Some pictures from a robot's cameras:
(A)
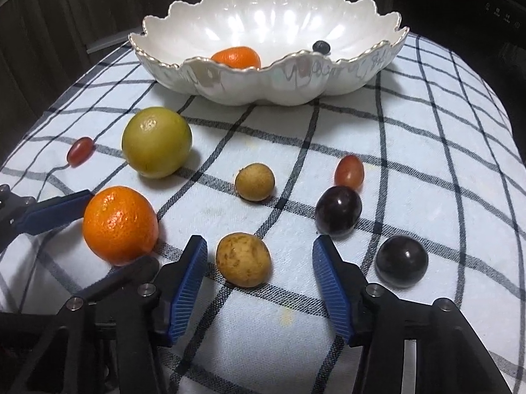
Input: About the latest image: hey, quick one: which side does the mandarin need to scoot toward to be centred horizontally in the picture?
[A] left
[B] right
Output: B
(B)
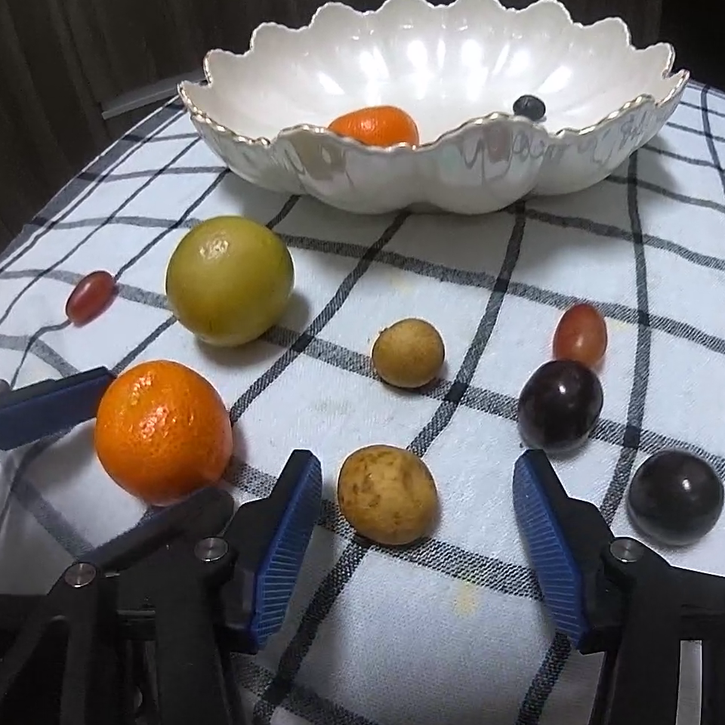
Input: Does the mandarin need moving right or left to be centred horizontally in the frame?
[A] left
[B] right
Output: B
